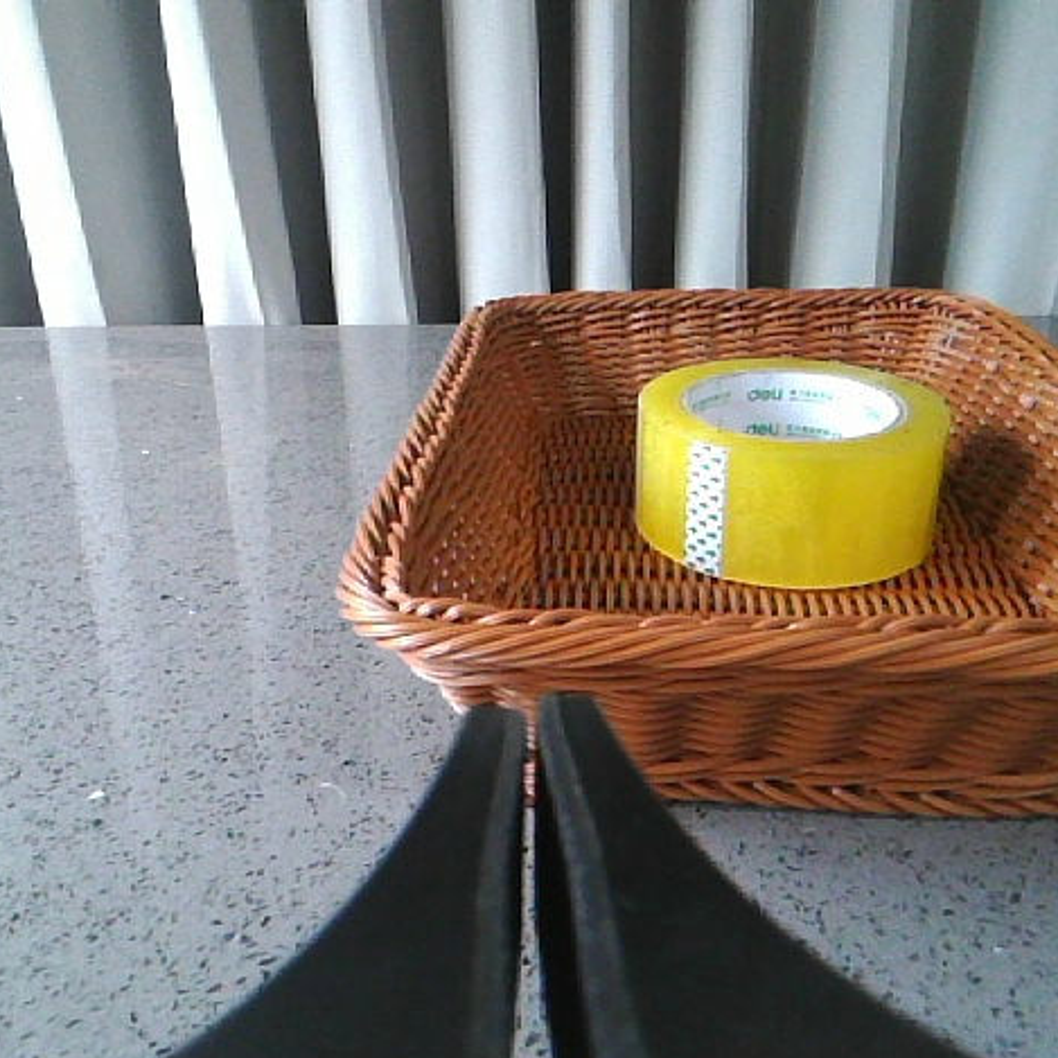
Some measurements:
In a list sorted by decreasing x-coordinate, would an object exactly at the image centre come after or before the tape at column 790, row 472?
=> after
Is it false that the tape at column 790, row 472 sits right of the photo's centre?
=> no
